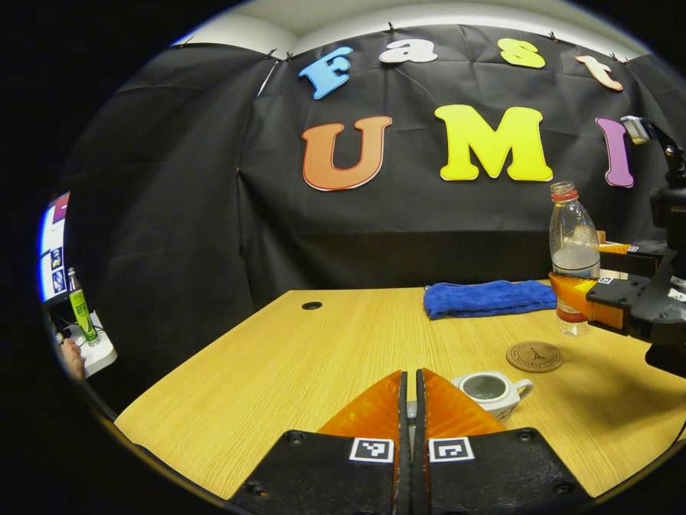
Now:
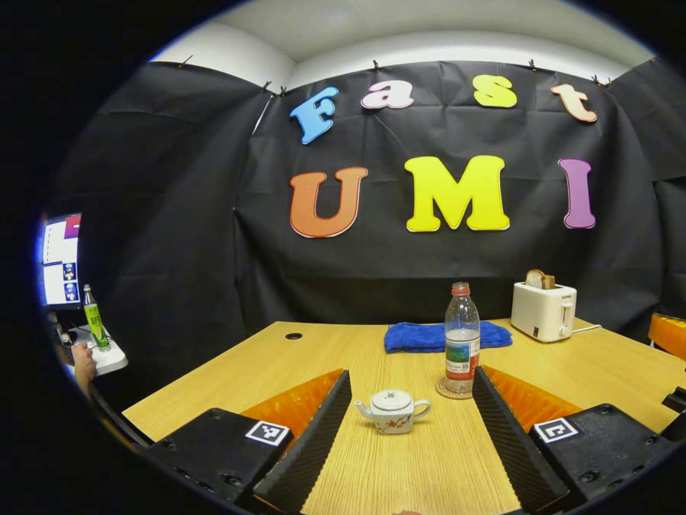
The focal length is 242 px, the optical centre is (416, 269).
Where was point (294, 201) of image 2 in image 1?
[307, 154]
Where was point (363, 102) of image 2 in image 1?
[381, 57]
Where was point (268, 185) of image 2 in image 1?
[276, 142]
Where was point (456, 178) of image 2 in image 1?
[493, 127]
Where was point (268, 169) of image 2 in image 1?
[276, 126]
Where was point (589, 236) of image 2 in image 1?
[628, 197]
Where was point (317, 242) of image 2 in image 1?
[335, 195]
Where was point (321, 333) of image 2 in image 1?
[344, 301]
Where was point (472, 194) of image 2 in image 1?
[511, 143]
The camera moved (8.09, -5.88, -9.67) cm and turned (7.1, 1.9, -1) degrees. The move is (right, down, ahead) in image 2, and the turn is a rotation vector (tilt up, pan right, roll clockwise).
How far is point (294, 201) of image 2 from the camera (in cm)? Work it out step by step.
In image 1: (307, 154)
Lens distortion: too large to triangulate
Depth ≈ 75.5 cm
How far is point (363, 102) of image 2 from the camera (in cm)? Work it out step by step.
In image 1: (381, 57)
Lens distortion: too large to triangulate
Depth ≈ 75.4 cm
